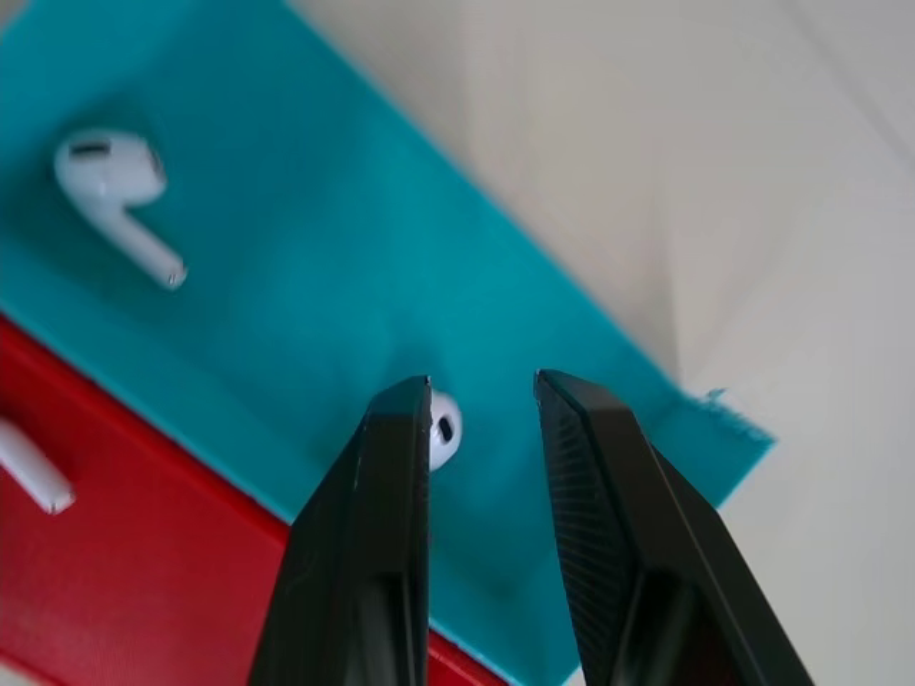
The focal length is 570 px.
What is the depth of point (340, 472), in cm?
7.0
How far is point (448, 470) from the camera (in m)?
0.150
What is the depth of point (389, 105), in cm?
13.8
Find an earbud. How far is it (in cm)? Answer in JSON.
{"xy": [109, 172], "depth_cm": 11.2}
